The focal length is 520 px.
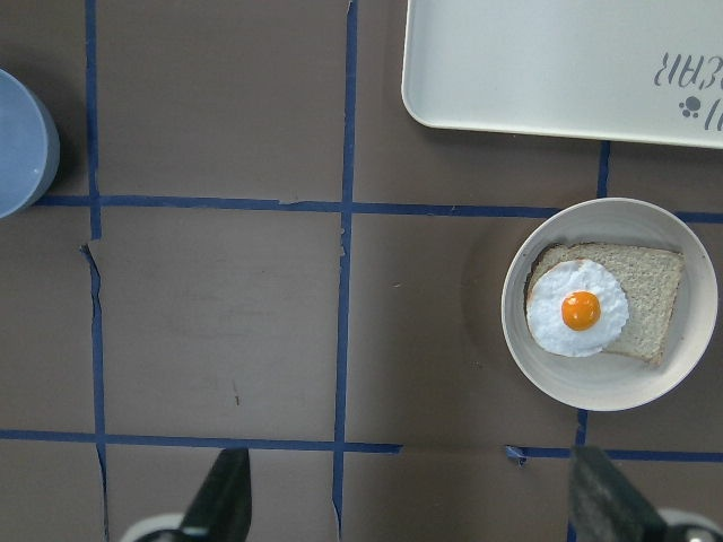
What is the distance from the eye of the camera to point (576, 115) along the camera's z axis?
487mm

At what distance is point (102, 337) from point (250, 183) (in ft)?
0.698

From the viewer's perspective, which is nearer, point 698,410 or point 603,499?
point 603,499

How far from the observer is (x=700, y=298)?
0.487 meters

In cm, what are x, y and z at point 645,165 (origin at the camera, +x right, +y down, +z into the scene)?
(26.4, -9.9, 49.3)

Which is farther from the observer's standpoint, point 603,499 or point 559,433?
point 559,433

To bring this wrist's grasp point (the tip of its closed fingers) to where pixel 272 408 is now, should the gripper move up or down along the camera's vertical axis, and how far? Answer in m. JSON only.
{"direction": "down", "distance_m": 0.080}

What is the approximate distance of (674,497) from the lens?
530 millimetres

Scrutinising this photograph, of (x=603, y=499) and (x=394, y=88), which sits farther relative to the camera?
(x=394, y=88)

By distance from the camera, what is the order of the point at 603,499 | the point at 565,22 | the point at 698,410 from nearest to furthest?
the point at 603,499 < the point at 565,22 < the point at 698,410

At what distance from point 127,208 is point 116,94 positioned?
107 millimetres

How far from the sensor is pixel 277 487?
53.2cm

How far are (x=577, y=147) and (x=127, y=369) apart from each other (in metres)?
0.488

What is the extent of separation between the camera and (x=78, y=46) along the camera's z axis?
48.5cm

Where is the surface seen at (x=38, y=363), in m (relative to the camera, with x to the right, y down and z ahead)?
(-0.327, 0.093, 0.520)

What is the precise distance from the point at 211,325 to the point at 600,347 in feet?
1.217

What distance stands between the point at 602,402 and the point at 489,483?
139 mm

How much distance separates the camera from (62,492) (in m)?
0.535

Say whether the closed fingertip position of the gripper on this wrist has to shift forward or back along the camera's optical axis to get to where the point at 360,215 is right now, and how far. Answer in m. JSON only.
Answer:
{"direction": "forward", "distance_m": 0.340}

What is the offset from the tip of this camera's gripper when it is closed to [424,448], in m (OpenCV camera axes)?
(0.046, 0.122, 0.366)

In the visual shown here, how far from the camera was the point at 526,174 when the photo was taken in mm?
495

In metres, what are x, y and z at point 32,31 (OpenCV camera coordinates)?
(-0.312, -0.223, 0.484)

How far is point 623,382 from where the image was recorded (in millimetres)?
506

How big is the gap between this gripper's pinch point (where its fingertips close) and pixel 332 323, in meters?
0.355

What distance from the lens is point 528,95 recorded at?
0.485 metres

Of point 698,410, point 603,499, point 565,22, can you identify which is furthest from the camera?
point 698,410

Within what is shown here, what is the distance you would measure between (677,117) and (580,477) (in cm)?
46.3
